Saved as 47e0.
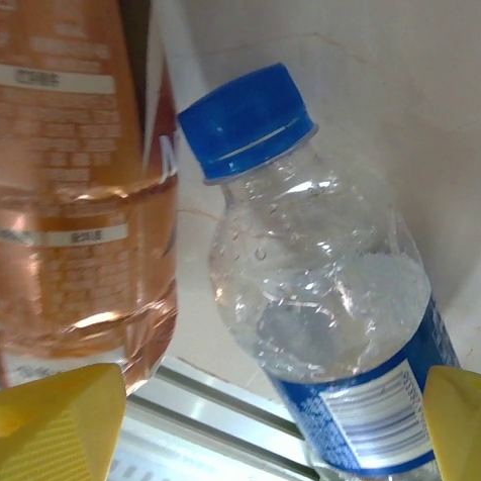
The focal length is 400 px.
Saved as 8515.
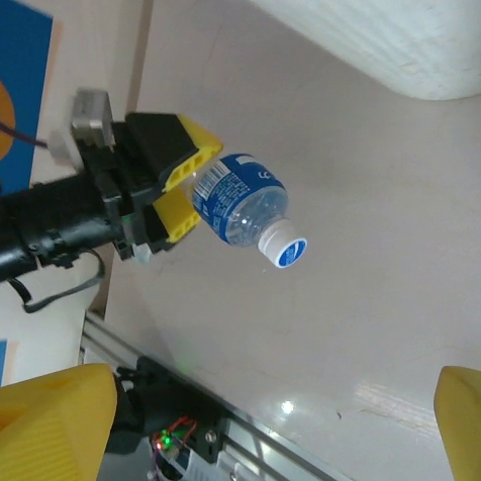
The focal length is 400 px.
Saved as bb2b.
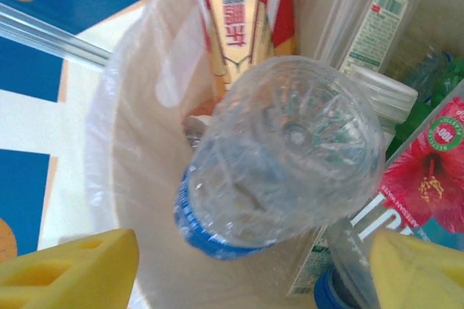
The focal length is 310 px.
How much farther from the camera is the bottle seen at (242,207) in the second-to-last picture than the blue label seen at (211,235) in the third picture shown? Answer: 0.139 metres
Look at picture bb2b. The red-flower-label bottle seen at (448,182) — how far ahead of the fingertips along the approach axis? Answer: 0.022 metres
